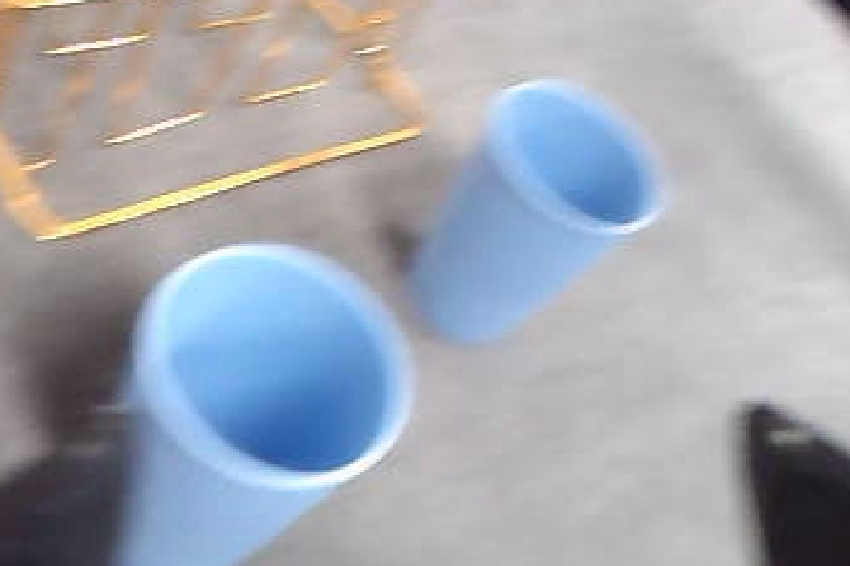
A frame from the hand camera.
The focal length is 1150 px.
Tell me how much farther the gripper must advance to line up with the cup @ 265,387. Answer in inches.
~9.5 inches
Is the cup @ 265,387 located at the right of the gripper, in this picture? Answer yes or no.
no
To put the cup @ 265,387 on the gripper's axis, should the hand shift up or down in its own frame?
down
